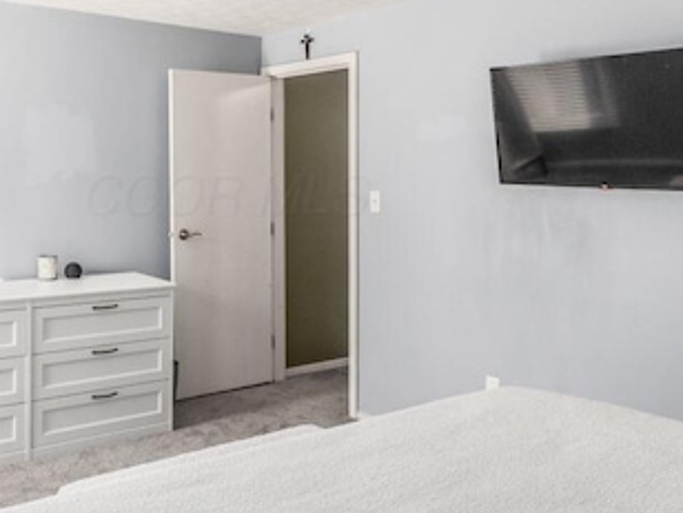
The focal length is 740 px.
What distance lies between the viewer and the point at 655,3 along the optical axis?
297 centimetres

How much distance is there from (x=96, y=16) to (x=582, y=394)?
3.09 meters

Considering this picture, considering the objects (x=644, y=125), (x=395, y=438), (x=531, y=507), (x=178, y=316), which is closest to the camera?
(x=531, y=507)

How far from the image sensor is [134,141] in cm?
419

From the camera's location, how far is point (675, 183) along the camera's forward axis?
286cm

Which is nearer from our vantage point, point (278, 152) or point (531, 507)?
point (531, 507)

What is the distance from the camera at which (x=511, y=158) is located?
3.35 meters

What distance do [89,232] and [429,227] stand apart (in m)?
1.86

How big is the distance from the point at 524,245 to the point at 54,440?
234 centimetres

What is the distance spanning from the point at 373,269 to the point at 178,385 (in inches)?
53.7

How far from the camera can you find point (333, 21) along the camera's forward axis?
420 centimetres

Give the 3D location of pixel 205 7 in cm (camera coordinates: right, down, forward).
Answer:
(-74, -134, 386)

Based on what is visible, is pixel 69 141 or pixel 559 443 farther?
pixel 69 141

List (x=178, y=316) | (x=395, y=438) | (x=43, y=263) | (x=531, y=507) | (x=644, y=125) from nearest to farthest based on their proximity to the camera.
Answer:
(x=531, y=507) → (x=395, y=438) → (x=644, y=125) → (x=43, y=263) → (x=178, y=316)

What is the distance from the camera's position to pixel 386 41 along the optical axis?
3932 millimetres

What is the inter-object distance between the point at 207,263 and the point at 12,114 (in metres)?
1.45

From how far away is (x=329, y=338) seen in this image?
216 inches

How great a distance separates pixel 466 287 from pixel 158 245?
182 cm

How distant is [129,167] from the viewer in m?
4.19

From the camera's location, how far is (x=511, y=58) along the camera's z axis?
343cm

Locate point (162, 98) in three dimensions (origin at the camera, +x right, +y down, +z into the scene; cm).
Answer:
(-107, -94, 429)

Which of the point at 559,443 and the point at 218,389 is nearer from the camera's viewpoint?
the point at 559,443

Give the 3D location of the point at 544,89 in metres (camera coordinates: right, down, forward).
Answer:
(0.82, -0.69, 3.17)
